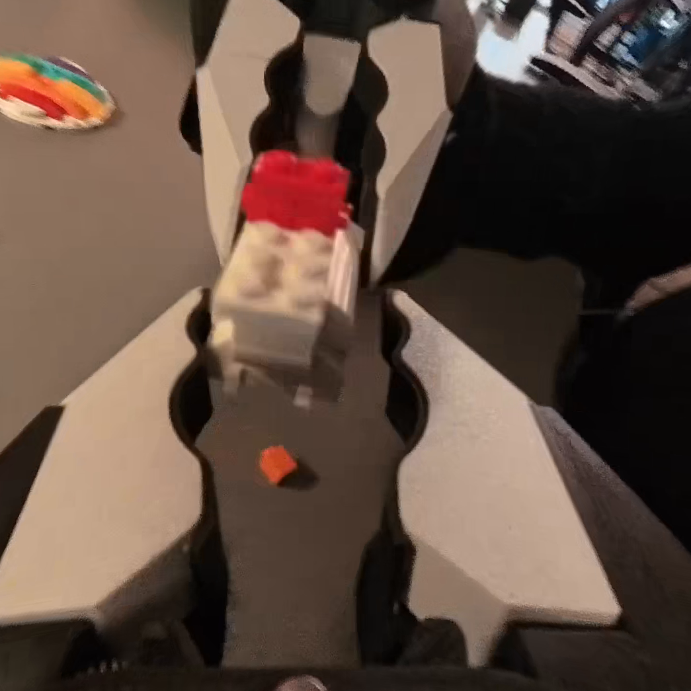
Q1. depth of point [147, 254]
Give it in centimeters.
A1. approximately 23.5 cm

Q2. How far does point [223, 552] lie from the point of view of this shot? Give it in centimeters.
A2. approximately 16.7 cm

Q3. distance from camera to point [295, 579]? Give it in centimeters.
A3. approximately 17.3 cm

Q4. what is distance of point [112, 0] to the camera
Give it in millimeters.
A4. approximately 373 mm

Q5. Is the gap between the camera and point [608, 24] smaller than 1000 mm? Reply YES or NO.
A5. NO

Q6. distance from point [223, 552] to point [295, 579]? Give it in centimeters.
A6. approximately 2.5 cm

